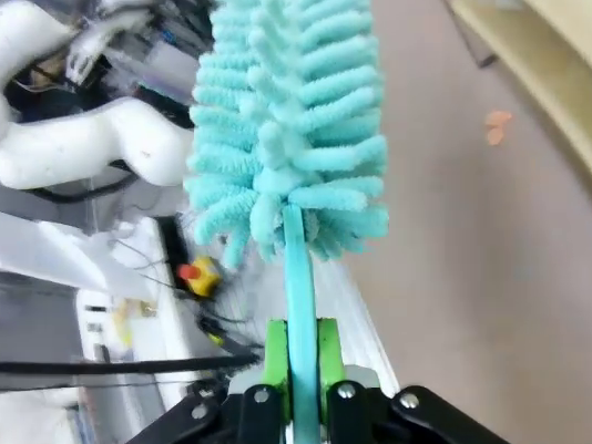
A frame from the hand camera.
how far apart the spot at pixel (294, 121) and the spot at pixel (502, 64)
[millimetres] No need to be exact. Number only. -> 566
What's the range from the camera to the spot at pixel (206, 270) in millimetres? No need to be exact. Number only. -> 1001
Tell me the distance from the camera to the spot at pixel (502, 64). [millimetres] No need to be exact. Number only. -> 537
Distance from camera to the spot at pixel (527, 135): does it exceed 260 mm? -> Yes
